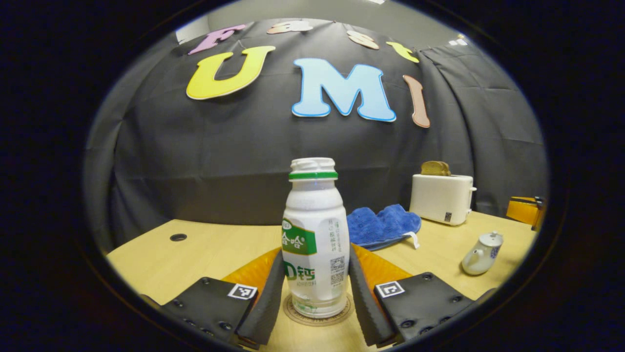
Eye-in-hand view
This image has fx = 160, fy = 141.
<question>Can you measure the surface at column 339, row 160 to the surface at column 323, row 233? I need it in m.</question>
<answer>0.395</answer>
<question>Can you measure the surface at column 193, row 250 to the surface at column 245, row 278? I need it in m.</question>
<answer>0.348</answer>
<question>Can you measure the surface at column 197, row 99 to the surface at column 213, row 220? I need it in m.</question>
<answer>0.500</answer>
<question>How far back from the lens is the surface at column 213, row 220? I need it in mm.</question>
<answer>449</answer>
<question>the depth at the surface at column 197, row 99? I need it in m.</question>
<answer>0.375</answer>
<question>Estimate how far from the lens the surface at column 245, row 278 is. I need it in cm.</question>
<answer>7.8</answer>
